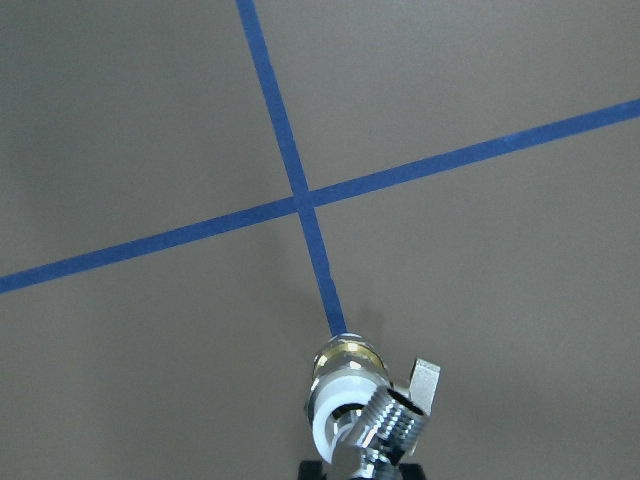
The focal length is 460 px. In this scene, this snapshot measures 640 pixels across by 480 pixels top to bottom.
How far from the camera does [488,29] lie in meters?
0.268

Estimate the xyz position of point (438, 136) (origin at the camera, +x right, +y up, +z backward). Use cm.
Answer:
(7.0, 6.0, -27.3)

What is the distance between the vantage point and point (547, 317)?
0.274m

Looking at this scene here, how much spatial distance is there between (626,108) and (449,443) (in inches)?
8.82

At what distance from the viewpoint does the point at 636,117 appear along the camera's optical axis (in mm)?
266

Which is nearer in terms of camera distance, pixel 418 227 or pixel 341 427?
pixel 341 427

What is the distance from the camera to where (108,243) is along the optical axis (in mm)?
287

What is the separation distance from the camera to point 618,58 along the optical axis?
26.5 cm

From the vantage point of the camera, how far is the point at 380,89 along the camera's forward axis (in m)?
0.273

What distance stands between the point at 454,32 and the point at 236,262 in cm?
18.8

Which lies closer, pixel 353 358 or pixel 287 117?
pixel 353 358

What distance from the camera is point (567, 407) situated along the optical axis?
0.276 m

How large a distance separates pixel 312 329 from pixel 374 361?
54 millimetres

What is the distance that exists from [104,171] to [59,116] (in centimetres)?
4.4

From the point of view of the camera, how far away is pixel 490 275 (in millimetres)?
275

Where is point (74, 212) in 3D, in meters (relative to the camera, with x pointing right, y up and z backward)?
(-0.153, 0.016, -0.287)

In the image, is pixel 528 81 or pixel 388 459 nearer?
pixel 388 459

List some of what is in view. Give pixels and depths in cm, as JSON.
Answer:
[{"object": "PPR valve", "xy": [341, 384], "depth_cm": 19.8}, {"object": "pipe", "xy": [392, 425], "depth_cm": 12.9}]
